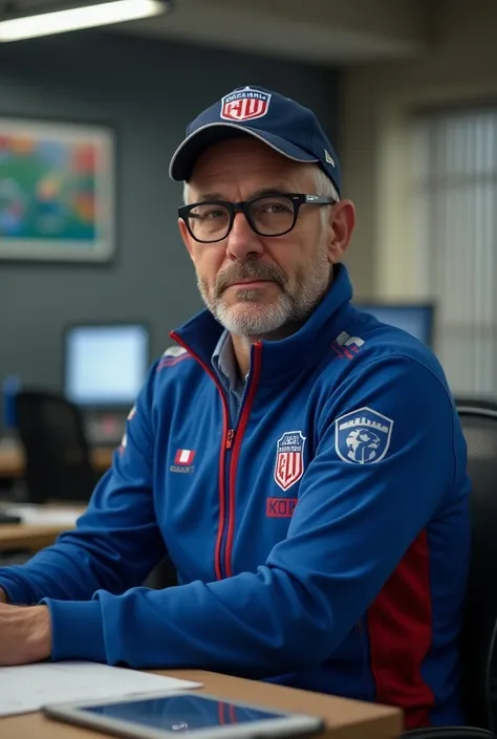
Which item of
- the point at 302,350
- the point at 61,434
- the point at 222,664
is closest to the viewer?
the point at 222,664

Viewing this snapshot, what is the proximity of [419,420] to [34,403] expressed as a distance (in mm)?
5218

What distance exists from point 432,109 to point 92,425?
2789 millimetres

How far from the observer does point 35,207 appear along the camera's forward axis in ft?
30.0

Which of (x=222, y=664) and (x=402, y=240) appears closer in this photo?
(x=222, y=664)

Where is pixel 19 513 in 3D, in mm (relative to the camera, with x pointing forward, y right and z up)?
(4661, -567, -356)

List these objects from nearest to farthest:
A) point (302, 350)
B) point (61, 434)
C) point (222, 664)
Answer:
point (222, 664) < point (302, 350) < point (61, 434)

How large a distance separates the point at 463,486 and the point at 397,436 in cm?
24

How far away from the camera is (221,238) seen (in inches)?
108

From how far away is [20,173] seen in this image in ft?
29.7

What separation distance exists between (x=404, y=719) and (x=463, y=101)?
796cm

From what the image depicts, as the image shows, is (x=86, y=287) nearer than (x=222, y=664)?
No

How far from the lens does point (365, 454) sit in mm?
2312

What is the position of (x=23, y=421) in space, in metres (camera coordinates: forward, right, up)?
(7.51, -0.90, -0.21)

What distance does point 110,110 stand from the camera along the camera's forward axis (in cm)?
951

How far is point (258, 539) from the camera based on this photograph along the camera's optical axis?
253cm

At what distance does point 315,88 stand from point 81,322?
227 centimetres

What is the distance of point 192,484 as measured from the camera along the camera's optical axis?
269cm

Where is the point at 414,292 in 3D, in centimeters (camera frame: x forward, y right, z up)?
(1069, 94, 43)

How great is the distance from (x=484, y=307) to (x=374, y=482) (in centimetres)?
793

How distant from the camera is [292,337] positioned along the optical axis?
2598 mm

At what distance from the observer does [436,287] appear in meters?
10.5

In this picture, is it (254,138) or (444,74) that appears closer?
(254,138)
